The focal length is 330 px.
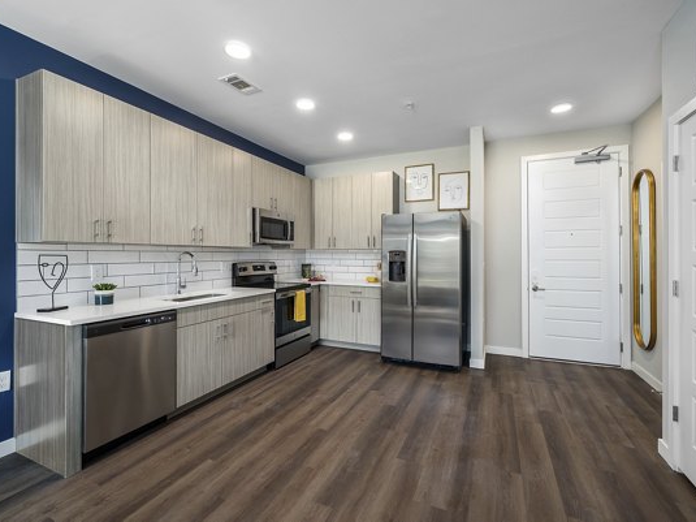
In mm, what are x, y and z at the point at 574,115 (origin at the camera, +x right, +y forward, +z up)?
(2332, 3376, 1502)

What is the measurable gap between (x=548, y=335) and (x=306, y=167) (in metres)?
4.18

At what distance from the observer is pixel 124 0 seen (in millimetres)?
1890

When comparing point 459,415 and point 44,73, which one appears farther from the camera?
point 459,415

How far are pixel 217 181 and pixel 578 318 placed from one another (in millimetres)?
4273

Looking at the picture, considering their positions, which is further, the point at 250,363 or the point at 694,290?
the point at 250,363

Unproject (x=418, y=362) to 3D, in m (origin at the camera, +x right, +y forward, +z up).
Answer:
(0.83, 3.88, -1.19)

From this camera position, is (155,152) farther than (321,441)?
Yes

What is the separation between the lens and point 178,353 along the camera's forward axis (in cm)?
258

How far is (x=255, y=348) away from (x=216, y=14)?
2731 millimetres

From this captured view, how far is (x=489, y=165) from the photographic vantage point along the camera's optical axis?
4206mm

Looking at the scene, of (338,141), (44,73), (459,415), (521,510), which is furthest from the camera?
(338,141)

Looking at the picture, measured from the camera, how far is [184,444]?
2.27m

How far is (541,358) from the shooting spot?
13.1ft

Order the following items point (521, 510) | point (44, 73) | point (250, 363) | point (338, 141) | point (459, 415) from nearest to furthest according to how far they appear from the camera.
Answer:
point (521, 510)
point (44, 73)
point (459, 415)
point (250, 363)
point (338, 141)

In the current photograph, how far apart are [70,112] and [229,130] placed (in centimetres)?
182

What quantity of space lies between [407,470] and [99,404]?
194 centimetres

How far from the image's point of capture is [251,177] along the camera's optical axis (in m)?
3.78

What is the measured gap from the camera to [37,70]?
222 cm

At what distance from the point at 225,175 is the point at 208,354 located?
70.5 inches

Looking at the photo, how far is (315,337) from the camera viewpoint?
15.0 ft

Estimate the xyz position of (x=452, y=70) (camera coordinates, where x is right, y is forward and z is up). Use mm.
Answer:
(817, 2586, 1492)

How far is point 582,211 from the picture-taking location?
12.4 ft
